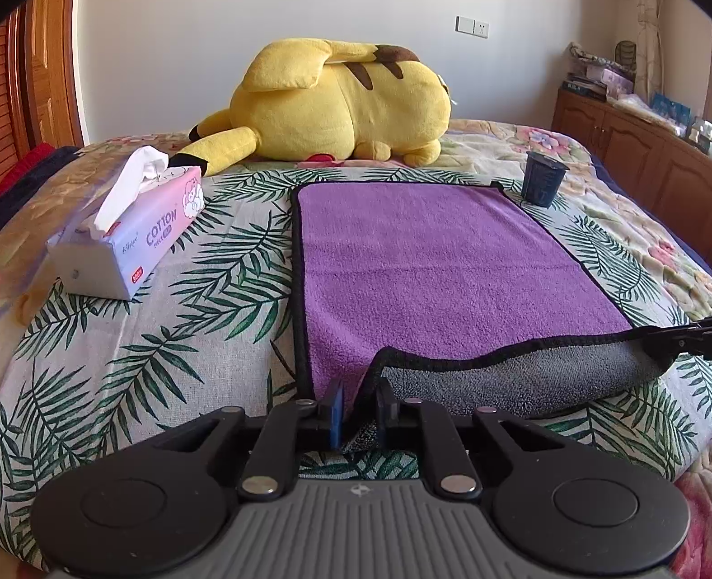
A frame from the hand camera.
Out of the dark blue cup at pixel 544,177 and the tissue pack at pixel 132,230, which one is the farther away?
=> The dark blue cup
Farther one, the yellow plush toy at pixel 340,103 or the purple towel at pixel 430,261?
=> The yellow plush toy
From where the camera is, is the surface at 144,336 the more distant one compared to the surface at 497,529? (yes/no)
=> Yes
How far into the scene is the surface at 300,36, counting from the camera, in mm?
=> 1152 millimetres
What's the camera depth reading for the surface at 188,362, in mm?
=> 176 millimetres
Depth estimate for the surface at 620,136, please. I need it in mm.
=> 1037 millimetres
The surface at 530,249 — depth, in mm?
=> 306 millimetres
